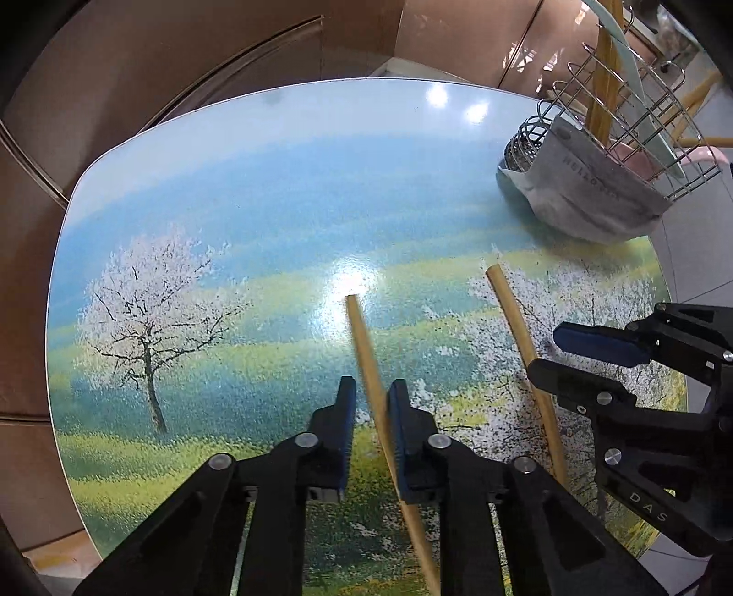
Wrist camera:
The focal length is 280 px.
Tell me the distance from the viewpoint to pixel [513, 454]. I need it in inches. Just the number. 5.0
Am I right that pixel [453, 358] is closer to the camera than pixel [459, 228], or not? Yes.
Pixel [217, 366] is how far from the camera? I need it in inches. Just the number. 4.8
